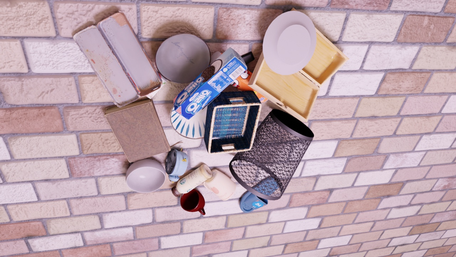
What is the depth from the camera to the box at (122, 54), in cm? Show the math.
Edge pixels: (104, 19), (150, 98)
Actual size across the view ≈ 23.9 cm
Size in pixels = √((150 - 104)² + (98 - 19)²) = 91 px
Focal length ≈ 330 px
Depth = focal length × actual size / size in pixels = 330 × 23.9 / 91 = 86.7 cm
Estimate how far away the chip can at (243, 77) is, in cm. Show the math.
Edge pixels: (213, 53), (267, 99)
Actual size across the view ≈ 21.0 cm
Size in pixels = √((267 - 213)² + (99 - 53)²) = 71 px
Depth = focal length × actual size / size in pixels = 330 × 21.0 / 71 = 97.6 cm
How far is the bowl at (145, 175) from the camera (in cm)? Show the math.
Edge pixels: (125, 175), (165, 175)
Actual size across the view ≈ 13.8 cm
Size in pixels = 165 - 125 = 40 px
Depth = focal length × actual size / size in pixels = 330 × 13.8 / 40 = 113.8 cm
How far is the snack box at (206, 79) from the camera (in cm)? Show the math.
Edge pixels: (178, 113), (240, 55)
Actual size across the view ≈ 23.0 cm
Size in pixels = √((240 - 178)² + (113 - 55)²) = 85 px
Depth = focal length × actual size / size in pixels = 330 × 23.0 / 85 = 89.3 cm
